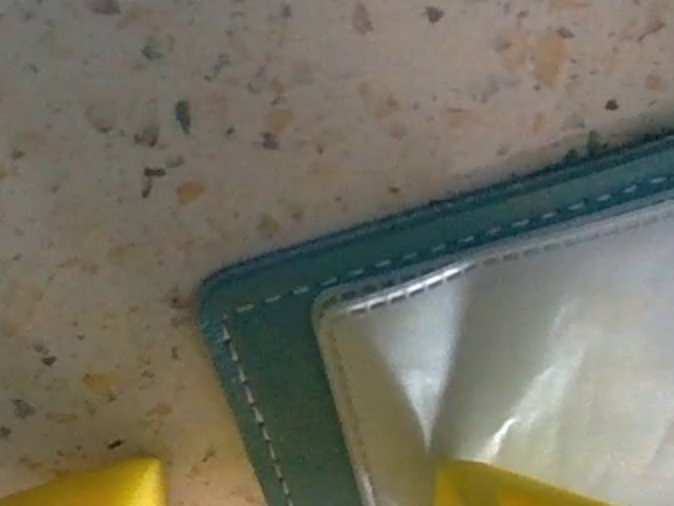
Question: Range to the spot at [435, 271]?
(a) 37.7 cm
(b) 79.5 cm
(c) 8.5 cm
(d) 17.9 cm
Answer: (c) 8.5 cm

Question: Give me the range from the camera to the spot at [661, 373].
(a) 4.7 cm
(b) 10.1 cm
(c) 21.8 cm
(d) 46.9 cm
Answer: (b) 10.1 cm

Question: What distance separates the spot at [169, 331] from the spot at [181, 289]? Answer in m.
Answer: 0.005 m

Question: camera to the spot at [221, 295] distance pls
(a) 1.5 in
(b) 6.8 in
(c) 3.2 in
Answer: (c) 3.2 in

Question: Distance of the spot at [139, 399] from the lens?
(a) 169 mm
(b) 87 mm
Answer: (b) 87 mm

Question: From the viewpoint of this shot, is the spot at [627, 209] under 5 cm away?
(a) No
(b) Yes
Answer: (a) No

